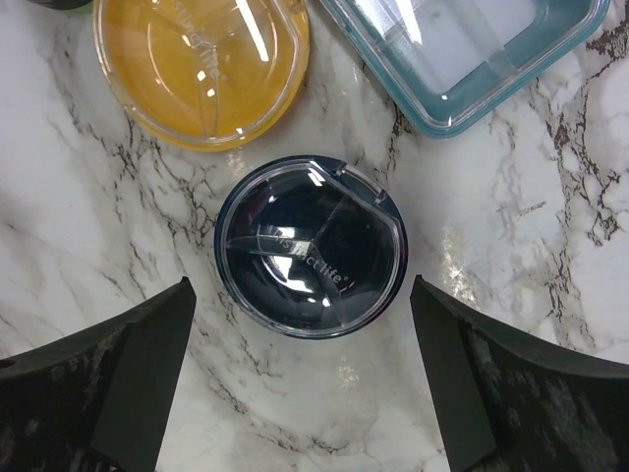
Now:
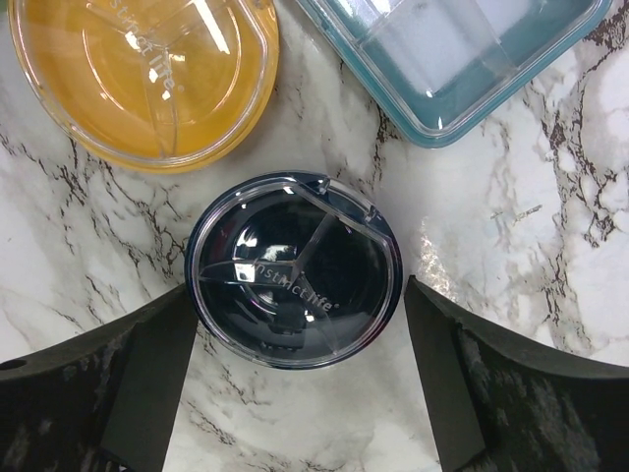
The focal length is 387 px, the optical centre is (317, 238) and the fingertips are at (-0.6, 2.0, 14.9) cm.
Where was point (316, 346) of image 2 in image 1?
[327, 318]
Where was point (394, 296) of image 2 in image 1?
[399, 274]
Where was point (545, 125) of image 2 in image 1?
[550, 126]
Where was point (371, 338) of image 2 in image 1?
[378, 313]
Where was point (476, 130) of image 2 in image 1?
[482, 127]
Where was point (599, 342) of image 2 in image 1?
[602, 342]
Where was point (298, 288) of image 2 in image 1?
[312, 259]
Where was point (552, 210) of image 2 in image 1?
[556, 208]
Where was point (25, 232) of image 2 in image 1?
[83, 200]
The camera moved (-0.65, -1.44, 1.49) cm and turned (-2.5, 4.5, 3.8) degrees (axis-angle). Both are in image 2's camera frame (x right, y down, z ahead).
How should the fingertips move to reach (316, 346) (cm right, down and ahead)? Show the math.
Match in image 1: (327, 318)
Lens distortion: small
With the camera's turn undone = (327, 318) rotated by (2.5, -4.5, -3.8) degrees = (301, 301)
Disparity in y = 301 - 346 = -45 px
Pixels from centre = 301 - 238 = 63 px
Depth = (focal length · move down - pixels from centre · move ahead) / disparity = (387 · (-1.44) - 63 · 1.49) / (-45) = (-557.28 - 93.87) / (-45) = -651.15 / (-45) = 14.5 cm
Right of the camera = (x - centre x) · depth / focal length = (316 - 317) · 14.5 / 387 = 0.0 cm
Down from the camera = (y - centre y) · depth / focal length = (346 - 238) · 14.5 / 387 = 4.0 cm
From the fingertips = (right, down, depth) - fingertips = (0.0, 4.0, 14.5) - (-0.6, 2.0, 14.9) = (0.6, 2.0, -0.4) cm
Is that point where the fingertips would close? maybe
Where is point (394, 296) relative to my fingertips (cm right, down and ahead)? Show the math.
Match in image 1: (399, 274)
Lens distortion: small
With the camera's turn undone = (399, 274) rotated by (2.5, -4.5, -3.8) degrees = (369, 252)
Disparity in y = 252 - 296 = -44 px
Pixels from centre = 252 - 238 = 14 px
Depth = (focal length · move down - pixels from centre · move ahead) / disparity = (387 · (-1.44) - 14 · 1.49) / (-44) = (-557.28 - 20.86) / (-44) = -578.14 / (-44) = 13.1 cm
Right of the camera = (x - centre x) · depth / focal length = (394 - 317) · 13.1 / 387 = 2.6 cm
Down from the camera = (y - centre y) · depth / focal length = (296 - 238) · 13.1 / 387 = 2.0 cm
From the fingertips = (right, down, depth) - fingertips = (2.6, 2.0, 13.1) - (-0.6, 2.0, 14.9) = (3.2, 0.0, -1.8) cm
Is that point where the fingertips would close? maybe
